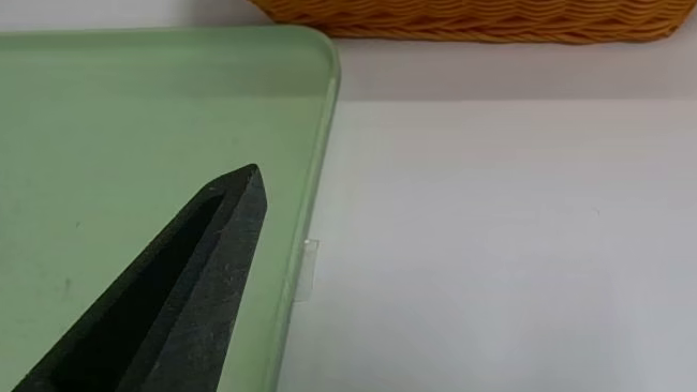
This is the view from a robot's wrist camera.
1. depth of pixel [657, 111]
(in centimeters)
~32.3 centimeters.
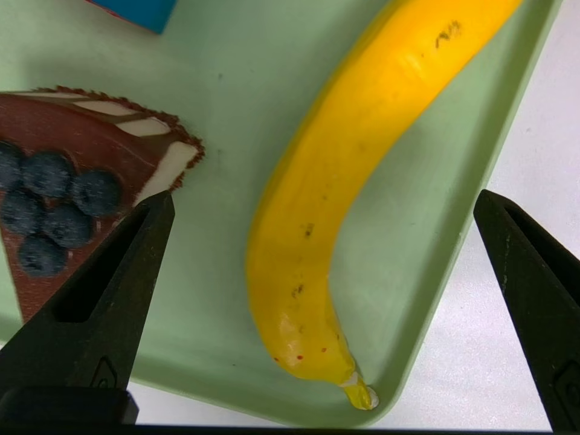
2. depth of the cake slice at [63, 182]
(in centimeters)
~12.7 centimeters.
